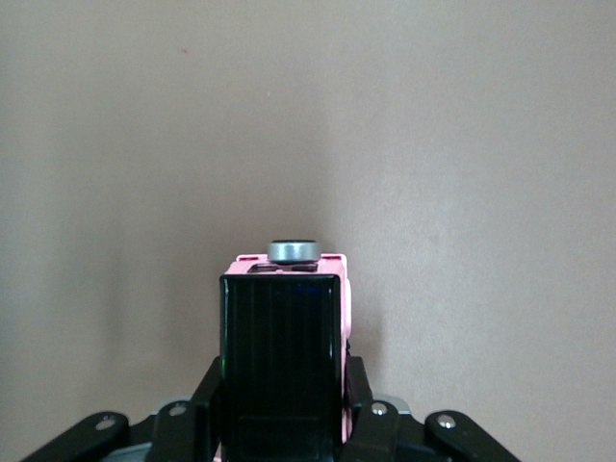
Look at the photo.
the jeep at 282,338 z distance from camera ... 12.6 centimeters
dist the jeep at 282,338 to the surface at 503,327 ... 11.4 centimeters
distance camera to the surface at 186,105 ... 18.4 centimeters
viewer distance to the surface at 479,390 ... 17.4 centimeters
the surface at 110,137 to the surface at 186,105 straight line ... 4.1 centimeters
distance camera to the surface at 489,329 ... 17.6 centimeters
